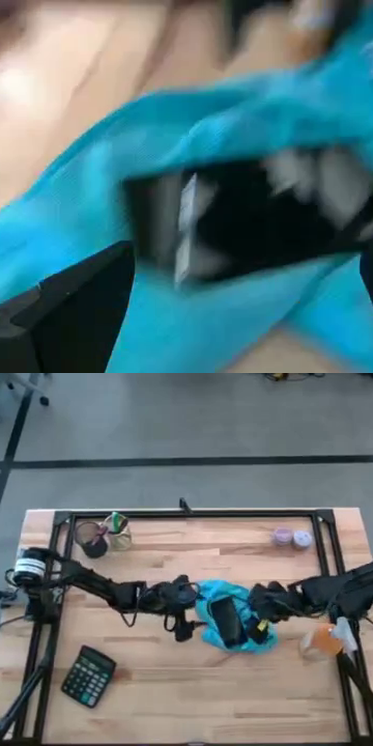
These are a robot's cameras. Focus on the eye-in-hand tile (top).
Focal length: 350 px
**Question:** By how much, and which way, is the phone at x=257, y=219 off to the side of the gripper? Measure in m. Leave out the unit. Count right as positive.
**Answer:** 0.012

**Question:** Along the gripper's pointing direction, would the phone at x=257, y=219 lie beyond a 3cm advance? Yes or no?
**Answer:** yes

